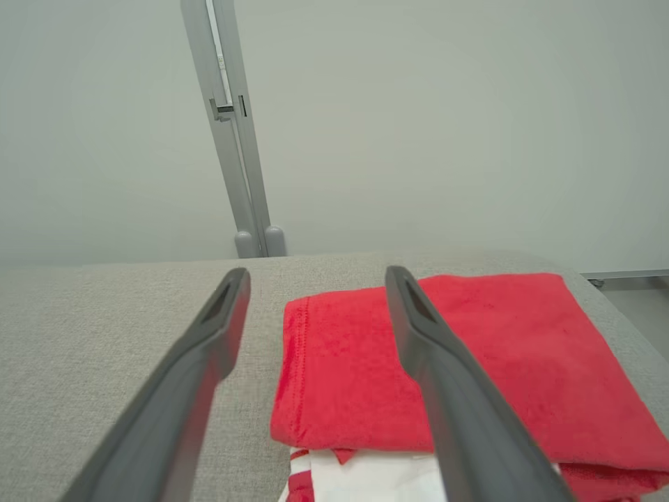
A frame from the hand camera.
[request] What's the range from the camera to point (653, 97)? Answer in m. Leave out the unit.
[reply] 0.574
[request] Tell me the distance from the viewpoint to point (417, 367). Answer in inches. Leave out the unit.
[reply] 3.4
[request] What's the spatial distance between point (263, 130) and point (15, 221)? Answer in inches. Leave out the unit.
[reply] 22.3
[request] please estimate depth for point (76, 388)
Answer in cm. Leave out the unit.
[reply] 25.3
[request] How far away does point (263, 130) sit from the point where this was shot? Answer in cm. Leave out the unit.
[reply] 58.3
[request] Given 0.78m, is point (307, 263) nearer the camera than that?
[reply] Yes.
